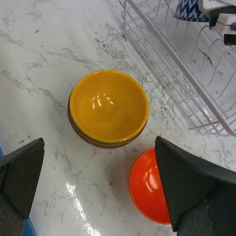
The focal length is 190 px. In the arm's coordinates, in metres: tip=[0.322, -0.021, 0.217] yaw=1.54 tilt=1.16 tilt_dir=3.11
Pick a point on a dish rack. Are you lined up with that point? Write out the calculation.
Dish rack: at (172, 73)
Going straight down, the gripper lands at: (98, 160)
Error right in the picture ≈ 0.152 m
Error up in the picture ≈ 0.175 m
Picture right, in the arm's axes = (cos(yaw), sin(yaw)) = (cos(1.54), sin(1.54)) = (0.031, 1.000)
Picture up, in the arm's axes = (-sin(yaw), cos(yaw)) = (-1.000, 0.031)
Move = error right * picture right + error up * picture up = 0.152 * (0.031, 1.000) + 0.175 * (-1.000, 0.031) = (-0.170, 0.157) m
New position = tip + move = (0.322, -0.021) + (-0.170, 0.157) = (0.152, 0.136) m
Length of the move = sqrt((-0.170)^2 + 0.157^2) = 0.231 m
Lined up (within 0.02 m)? 0.231 >= 0.02, so no
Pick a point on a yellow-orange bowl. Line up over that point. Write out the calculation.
Yellow-orange bowl: at (108, 105)
Going straight down, the gripper lands at: (98, 160)
Error right in the picture ≈ 0.015 m
Error up in the picture ≈ 0.080 m
Picture right, in the arm's axes = (cos(yaw), sin(yaw)) = (cos(1.54), sin(1.54)) = (0.031, 1.000)
Picture up, in the arm's axes = (-sin(yaw), cos(yaw)) = (-1.000, 0.031)
Move = error right * picture right + error up * picture up = 0.015 * (0.031, 1.000) + 0.080 * (-1.000, 0.031) = (-0.080, 0.017) m
New position = tip + move = (0.322, -0.021) + (-0.080, 0.017) = (0.242, -0.004) m
Length of the move = sqrt((-0.080)^2 + 0.017^2) = 0.082 m
Already lined up (within 0.02 m)? 0.082 >= 0.02, so no
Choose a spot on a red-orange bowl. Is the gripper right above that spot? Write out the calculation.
Red-orange bowl: at (150, 188)
Going straight down, the gripper lands at: (98, 160)
Error right in the picture ≈ 0.083 m
Error up in the picture ≈ -0.045 m
Picture right, in the arm's axes = (cos(yaw), sin(yaw)) = (cos(1.54), sin(1.54)) = (0.031, 1.000)
Picture up, in the arm's axes = (-sin(yaw), cos(yaw)) = (-1.000, 0.031)
Move = error right * picture right + error up * picture up = 0.083 * (0.031, 1.000) + (-0.045) * (-1.000, 0.031) = (0.048, 0.082) m
New position = tip + move = (0.322, -0.021) + (0.048, 0.082) = (0.370, 0.061) m
Length of the move = sqrt(0.048^2 + 0.082^2) = 0.095 m
Lined up (within 0.02 m)? 0.095 >= 0.02, so no
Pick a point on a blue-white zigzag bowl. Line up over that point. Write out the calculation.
Blue-white zigzag bowl: at (191, 9)
Going straight down, the gripper lands at: (98, 160)
Error right in the picture ≈ 0.152 m
Error up in the picture ≈ 0.235 m
Picture right, in the arm's axes = (cos(yaw), sin(yaw)) = (cos(1.54), sin(1.54)) = (0.031, 1.000)
Picture up, in the arm's axes = (-sin(yaw), cos(yaw)) = (-1.000, 0.031)
Move = error right * picture right + error up * picture up = 0.152 * (0.031, 1.000) + 0.235 * (-1.000, 0.031) = (-0.230, 0.159) m
New position = tip + move = (0.322, -0.021) + (-0.230, 0.159) = (0.092, 0.138) m
Length of the move = sqrt((-0.230)^2 + 0.159^2) = 0.280 m
Already lined up (within 0.02 m)? 0.280 >= 0.02, so no
